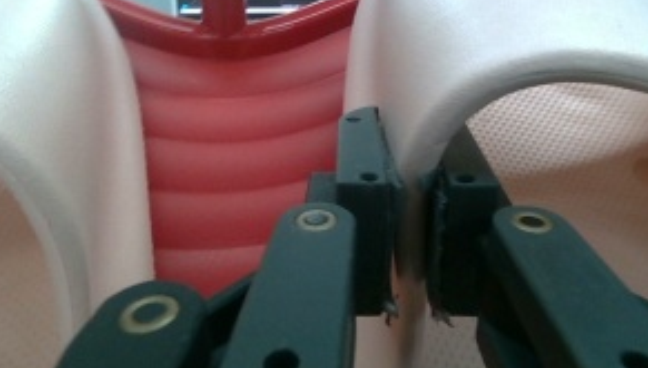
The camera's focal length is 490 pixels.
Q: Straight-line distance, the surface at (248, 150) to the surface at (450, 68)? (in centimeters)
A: 10.0 cm
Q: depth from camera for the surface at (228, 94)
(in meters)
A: 0.183 m
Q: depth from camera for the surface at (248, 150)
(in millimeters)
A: 175 mm
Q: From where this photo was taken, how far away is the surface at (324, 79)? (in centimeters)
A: 18.9 cm
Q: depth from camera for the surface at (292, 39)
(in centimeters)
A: 19.1 cm
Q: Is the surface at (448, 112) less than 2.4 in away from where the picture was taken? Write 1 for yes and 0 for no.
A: 0
